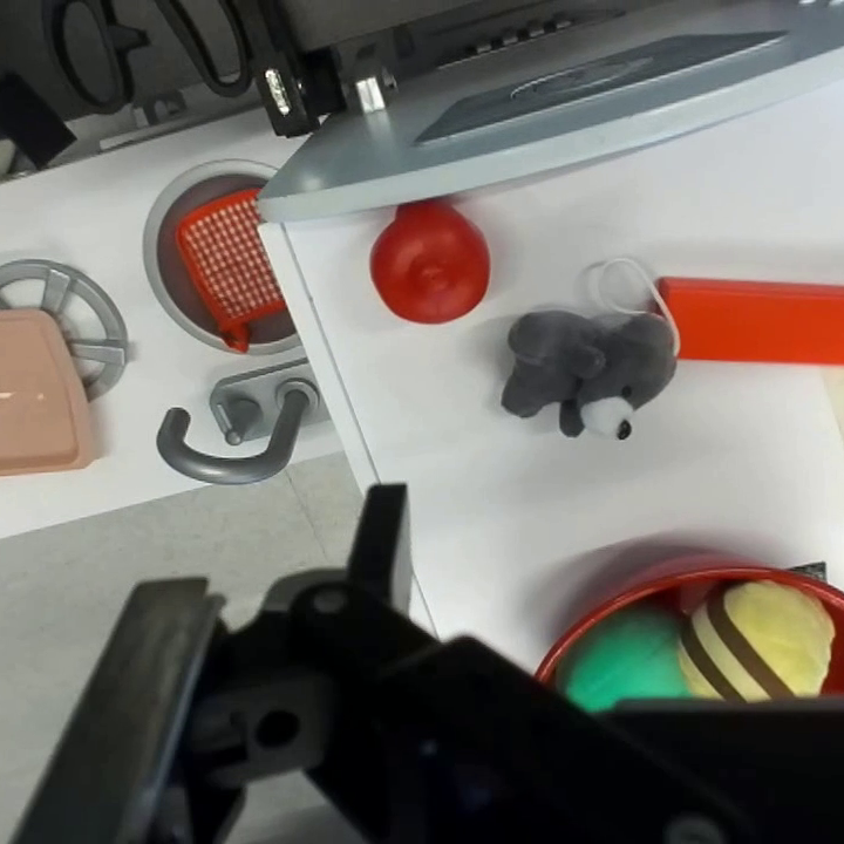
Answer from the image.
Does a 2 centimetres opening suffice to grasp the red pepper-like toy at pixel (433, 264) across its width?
No.

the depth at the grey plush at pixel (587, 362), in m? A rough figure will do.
Maybe 0.30 metres.

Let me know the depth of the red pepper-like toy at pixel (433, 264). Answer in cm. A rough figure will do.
I'd estimate 28 centimetres.

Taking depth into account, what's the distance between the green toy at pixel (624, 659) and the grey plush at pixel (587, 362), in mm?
It comes to 129 millimetres.

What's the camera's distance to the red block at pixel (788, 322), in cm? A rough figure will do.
That's 33 centimetres.

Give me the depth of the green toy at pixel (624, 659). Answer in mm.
Its depth is about 351 millimetres.

